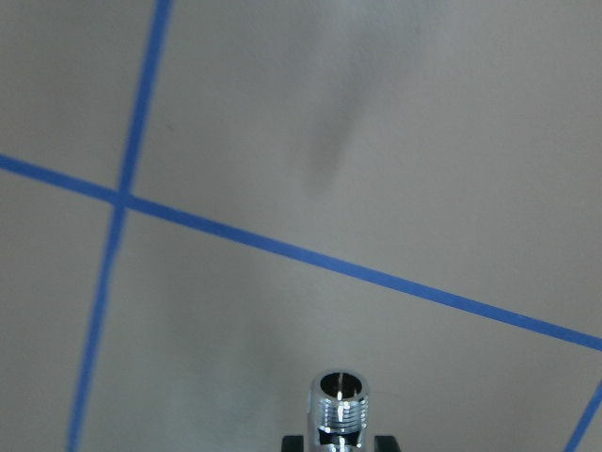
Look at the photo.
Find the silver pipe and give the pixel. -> x=340, y=402
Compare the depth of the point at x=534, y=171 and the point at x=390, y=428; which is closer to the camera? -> the point at x=534, y=171
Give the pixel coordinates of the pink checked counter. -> pink checked counter not found
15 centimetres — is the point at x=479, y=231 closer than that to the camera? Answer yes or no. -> no
